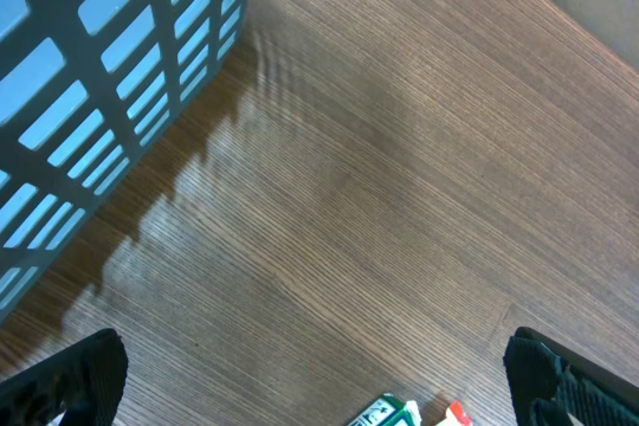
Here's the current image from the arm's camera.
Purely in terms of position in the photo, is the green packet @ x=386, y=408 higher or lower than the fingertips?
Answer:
In the photo, the green packet @ x=386, y=408 appears lower than the fingertips.
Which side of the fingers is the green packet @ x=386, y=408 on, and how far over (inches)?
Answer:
From here, 1.7 inches to the right.
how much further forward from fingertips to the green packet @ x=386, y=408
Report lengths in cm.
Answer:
9.4 centimetres ahead.
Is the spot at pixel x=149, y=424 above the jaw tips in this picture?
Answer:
No.
